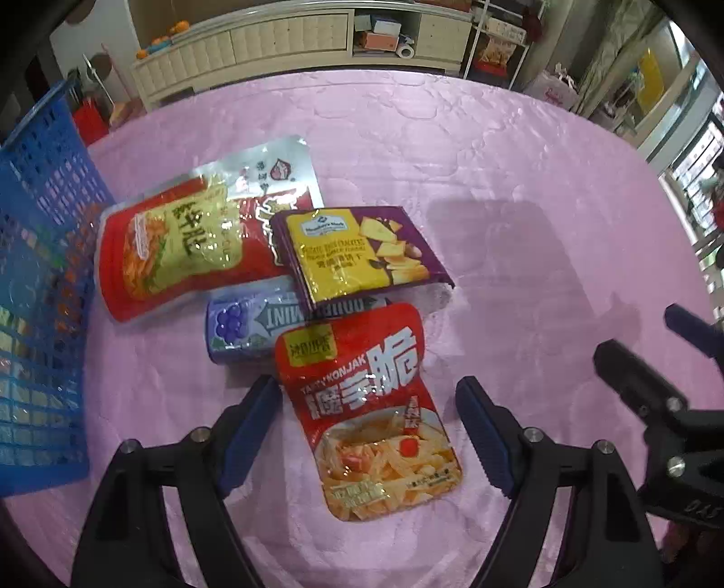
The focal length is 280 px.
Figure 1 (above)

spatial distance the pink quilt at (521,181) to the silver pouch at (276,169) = 0.169 metres
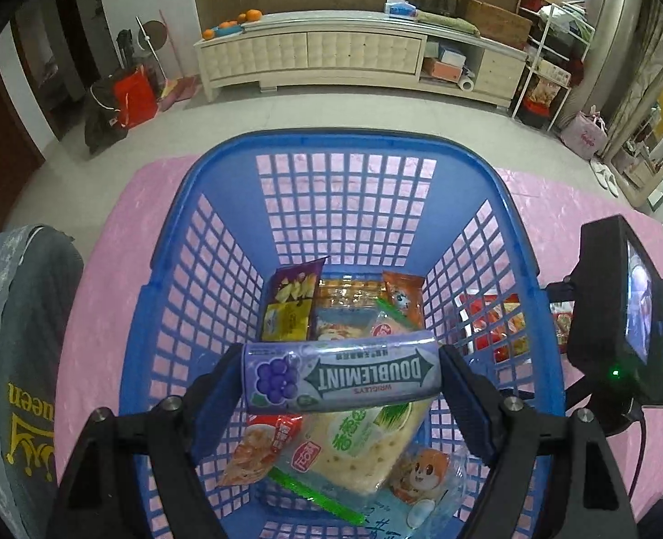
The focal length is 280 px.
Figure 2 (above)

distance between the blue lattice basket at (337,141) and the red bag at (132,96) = 1.719 metres
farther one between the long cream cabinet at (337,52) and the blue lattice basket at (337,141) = The long cream cabinet
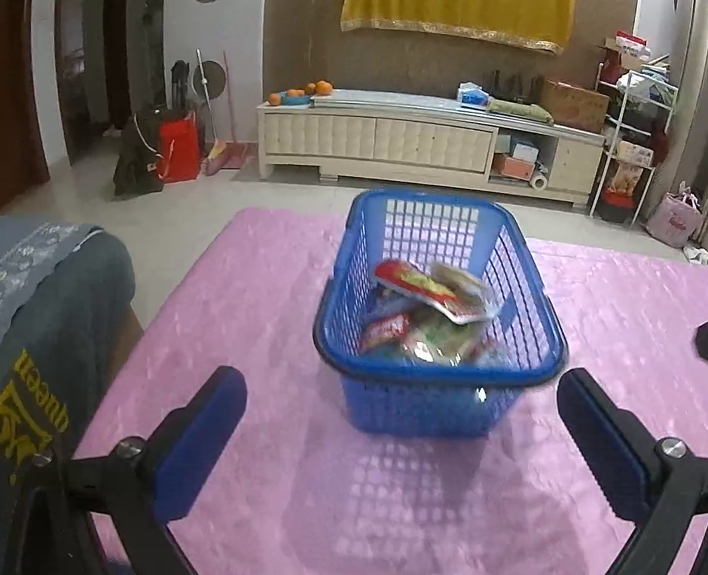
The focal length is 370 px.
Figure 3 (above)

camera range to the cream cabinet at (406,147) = 1.591 metres
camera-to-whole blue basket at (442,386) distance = 0.216 metres
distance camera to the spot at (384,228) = 0.434 metres
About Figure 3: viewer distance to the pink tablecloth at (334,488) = 0.273 metres
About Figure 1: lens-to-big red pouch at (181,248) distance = 0.104 metres
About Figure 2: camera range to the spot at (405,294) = 0.210 metres
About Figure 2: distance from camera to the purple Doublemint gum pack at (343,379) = 0.095 metres
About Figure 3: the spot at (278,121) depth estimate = 1.578 metres
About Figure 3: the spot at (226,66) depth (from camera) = 1.702 metres
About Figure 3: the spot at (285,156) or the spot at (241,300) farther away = The spot at (285,156)
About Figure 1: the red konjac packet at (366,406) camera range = 0.102 metres
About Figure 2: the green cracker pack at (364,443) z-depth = 0.132 metres
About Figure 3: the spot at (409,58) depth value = 1.613 metres
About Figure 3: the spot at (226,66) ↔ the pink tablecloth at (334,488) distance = 2.118 metres
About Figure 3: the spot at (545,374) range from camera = 0.210 metres
